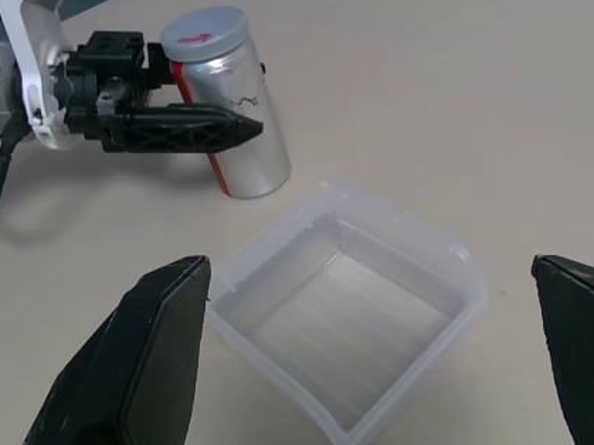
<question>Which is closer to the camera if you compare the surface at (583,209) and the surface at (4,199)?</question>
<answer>The surface at (583,209).</answer>
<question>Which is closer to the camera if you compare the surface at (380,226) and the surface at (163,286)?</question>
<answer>The surface at (163,286).</answer>
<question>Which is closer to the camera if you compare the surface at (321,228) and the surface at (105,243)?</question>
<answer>The surface at (321,228).</answer>
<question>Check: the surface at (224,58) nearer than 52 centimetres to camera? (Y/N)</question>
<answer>Y.</answer>
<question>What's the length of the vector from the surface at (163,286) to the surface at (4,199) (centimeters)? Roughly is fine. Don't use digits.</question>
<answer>Forty centimetres.</answer>
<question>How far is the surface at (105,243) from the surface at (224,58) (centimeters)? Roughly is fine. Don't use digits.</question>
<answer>Fifteen centimetres.</answer>
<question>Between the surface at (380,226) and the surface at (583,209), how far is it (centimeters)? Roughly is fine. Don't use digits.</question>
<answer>Eleven centimetres.</answer>
